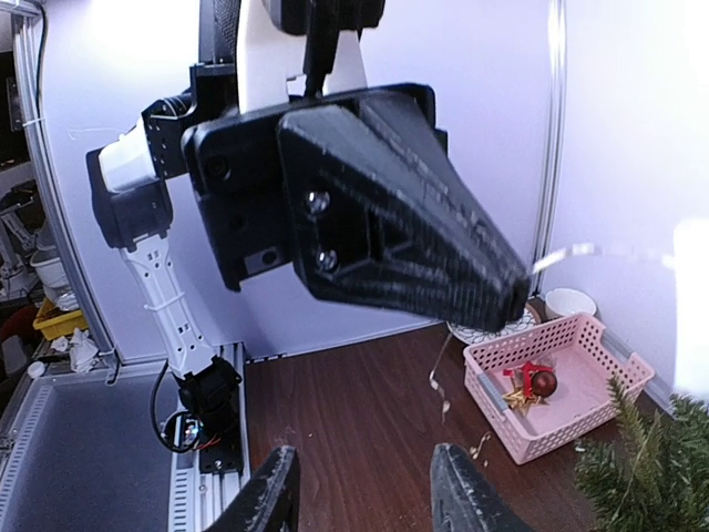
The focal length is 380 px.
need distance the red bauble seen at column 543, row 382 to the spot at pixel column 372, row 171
Roughly 60.3 centimeters
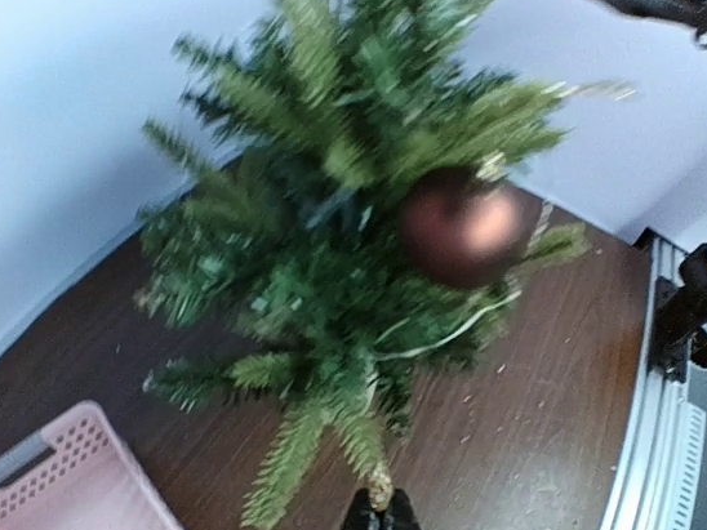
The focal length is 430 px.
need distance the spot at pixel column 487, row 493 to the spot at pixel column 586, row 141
Roughly 59.2 centimeters
